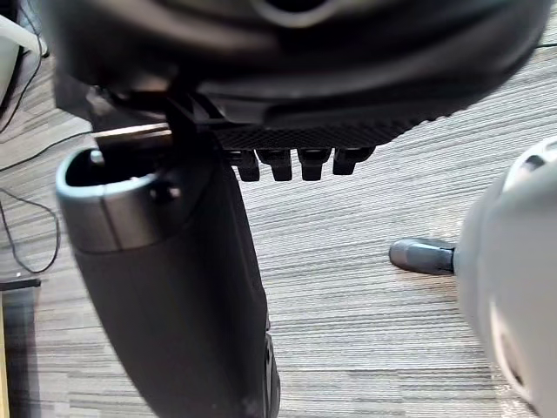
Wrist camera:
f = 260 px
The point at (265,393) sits 8.1 cm from the camera.
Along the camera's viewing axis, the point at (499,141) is 50.1 cm out.
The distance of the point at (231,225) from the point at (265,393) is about 5.6 cm.
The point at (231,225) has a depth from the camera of 6.3 cm.
